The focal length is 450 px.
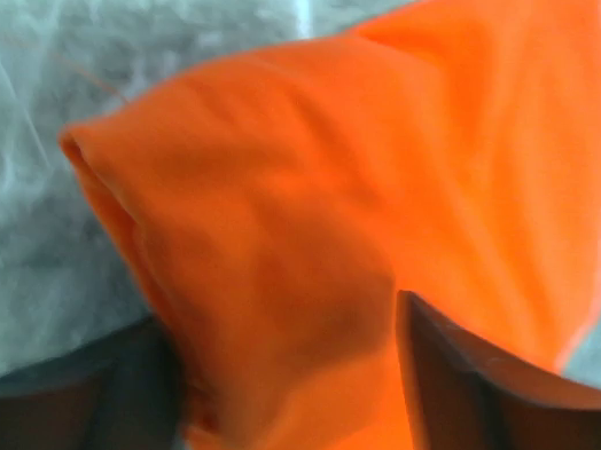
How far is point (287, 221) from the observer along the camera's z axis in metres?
0.139

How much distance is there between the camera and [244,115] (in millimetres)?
128

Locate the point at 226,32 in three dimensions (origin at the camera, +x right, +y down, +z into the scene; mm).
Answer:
(-22, -58, 138)

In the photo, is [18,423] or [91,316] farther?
[91,316]

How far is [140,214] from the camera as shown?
0.111m

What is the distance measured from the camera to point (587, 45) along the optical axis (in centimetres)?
20.6

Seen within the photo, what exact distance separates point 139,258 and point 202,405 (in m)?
0.052

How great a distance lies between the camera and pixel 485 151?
0.187m

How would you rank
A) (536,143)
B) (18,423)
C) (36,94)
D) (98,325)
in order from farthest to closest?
1. (536,143)
2. (98,325)
3. (36,94)
4. (18,423)

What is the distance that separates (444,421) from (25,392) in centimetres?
9.2

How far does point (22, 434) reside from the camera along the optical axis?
0.217ft

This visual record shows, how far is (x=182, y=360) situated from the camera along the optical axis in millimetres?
133

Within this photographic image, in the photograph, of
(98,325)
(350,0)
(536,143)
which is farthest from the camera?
(536,143)

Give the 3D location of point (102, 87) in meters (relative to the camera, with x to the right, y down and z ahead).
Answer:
(-0.053, -0.037, 0.124)

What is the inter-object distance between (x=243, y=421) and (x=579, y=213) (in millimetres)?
201

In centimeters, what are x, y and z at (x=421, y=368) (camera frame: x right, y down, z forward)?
(3.7, 4.4, 13.5)

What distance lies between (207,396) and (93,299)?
0.045 metres

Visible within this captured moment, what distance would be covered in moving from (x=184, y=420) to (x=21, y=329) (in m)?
0.055

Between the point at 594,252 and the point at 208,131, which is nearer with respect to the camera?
the point at 208,131

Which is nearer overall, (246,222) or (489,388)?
(489,388)

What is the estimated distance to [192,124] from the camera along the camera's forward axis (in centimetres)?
11.8

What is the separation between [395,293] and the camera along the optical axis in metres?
0.168

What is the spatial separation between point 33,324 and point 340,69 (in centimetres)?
12.0
